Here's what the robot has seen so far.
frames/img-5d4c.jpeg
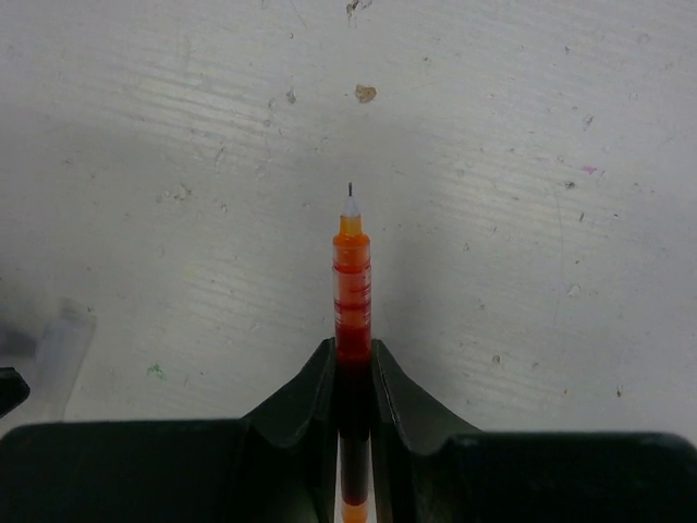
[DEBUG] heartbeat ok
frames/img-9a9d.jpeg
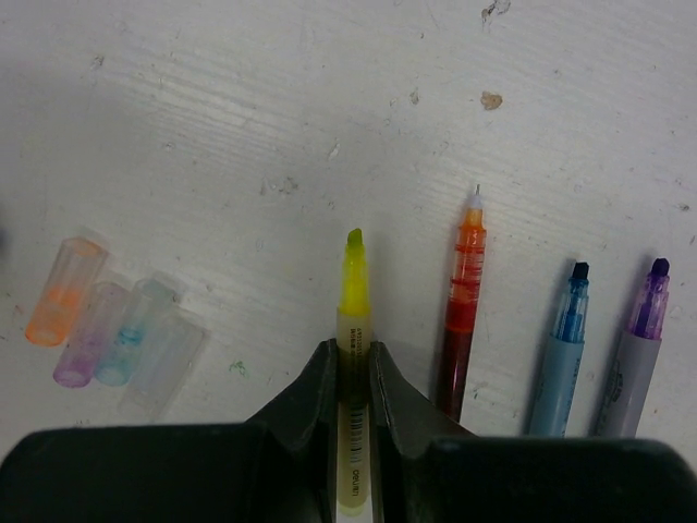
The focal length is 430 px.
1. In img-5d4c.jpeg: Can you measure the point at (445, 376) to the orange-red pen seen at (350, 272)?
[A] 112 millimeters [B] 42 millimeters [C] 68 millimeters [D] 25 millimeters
[C] 68 millimeters
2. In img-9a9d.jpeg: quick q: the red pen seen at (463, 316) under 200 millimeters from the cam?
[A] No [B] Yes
[B] Yes
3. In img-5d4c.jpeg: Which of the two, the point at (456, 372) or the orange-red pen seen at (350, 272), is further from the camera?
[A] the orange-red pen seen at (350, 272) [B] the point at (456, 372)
[B] the point at (456, 372)
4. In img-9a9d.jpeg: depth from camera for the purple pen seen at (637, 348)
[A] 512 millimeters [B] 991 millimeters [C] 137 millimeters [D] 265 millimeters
[C] 137 millimeters
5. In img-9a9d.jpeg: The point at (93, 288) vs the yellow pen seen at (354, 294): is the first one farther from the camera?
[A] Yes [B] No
[A] Yes
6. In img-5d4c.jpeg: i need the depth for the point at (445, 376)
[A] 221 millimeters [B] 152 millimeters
[B] 152 millimeters
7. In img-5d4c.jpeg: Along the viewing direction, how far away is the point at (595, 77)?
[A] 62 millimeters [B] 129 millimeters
[B] 129 millimeters
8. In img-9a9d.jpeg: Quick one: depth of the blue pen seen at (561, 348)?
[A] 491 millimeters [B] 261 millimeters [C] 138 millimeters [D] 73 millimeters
[C] 138 millimeters
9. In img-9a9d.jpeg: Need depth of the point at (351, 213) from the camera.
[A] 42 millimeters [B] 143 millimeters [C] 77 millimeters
[B] 143 millimeters
